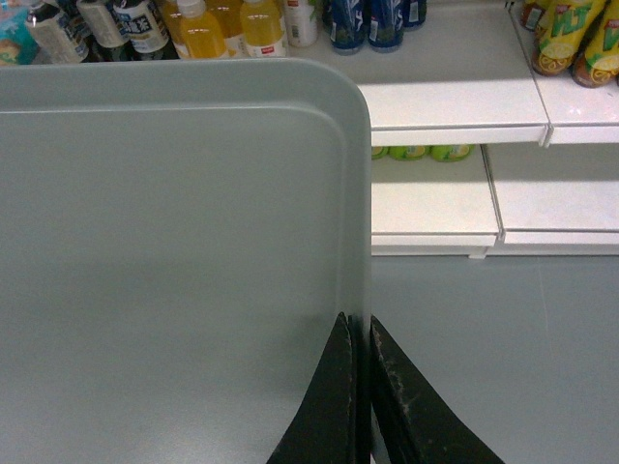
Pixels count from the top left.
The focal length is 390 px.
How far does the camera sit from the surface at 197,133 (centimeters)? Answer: 14.8 cm.
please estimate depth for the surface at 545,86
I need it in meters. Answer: 0.686 m.
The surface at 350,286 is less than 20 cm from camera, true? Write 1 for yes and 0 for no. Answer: 1
